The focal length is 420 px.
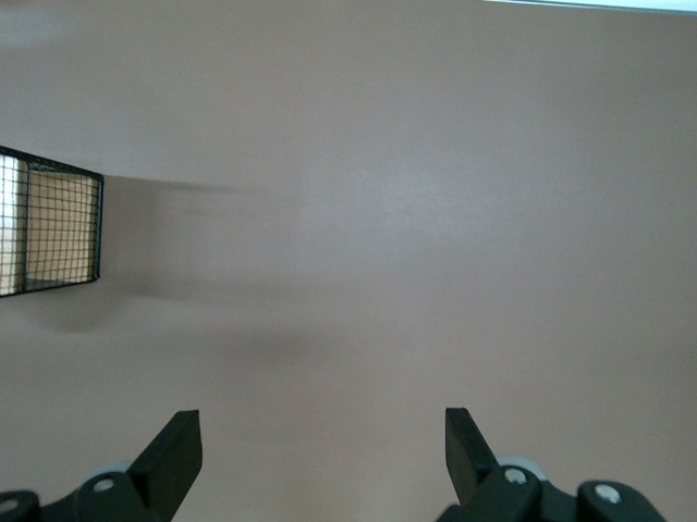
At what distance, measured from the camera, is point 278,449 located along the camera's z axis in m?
0.640

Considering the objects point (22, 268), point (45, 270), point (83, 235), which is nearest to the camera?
point (22, 268)

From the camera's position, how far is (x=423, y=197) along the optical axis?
2.025 ft

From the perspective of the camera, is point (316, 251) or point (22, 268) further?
point (316, 251)

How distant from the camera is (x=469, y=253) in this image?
62.3 cm

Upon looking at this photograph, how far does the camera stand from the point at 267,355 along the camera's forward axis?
63.0 cm

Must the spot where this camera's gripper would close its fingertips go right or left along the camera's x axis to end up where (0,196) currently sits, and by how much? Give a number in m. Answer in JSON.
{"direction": "left", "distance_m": 0.354}

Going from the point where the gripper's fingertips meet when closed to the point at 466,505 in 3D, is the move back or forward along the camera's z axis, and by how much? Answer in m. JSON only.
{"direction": "back", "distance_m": 0.074}

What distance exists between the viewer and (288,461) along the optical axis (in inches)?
25.24

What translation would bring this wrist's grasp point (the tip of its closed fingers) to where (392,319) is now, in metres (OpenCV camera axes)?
(0.072, 0.024, 0.464)

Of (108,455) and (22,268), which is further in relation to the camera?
(108,455)

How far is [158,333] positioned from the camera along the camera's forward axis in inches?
24.64

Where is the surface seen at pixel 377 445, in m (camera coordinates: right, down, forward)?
(0.040, 0.279, 0.641)

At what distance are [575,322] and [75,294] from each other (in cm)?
74.9

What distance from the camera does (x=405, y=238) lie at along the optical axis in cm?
62.1

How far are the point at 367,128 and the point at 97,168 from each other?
0.397m

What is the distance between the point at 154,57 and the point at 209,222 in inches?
9.81

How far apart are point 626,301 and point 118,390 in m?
0.779

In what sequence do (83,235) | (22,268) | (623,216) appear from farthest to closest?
1. (623,216)
2. (83,235)
3. (22,268)

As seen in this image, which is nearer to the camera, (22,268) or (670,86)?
(22,268)

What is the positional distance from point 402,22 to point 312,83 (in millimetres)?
156

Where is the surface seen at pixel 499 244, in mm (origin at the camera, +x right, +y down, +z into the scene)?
(219, -28, 623)

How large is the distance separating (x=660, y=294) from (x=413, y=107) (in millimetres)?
466

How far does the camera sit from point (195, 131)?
0.607m

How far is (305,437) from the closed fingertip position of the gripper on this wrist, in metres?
0.521

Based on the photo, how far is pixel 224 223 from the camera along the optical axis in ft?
2.022

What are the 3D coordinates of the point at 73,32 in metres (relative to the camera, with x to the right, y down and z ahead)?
(-0.397, -0.330, 0.597)
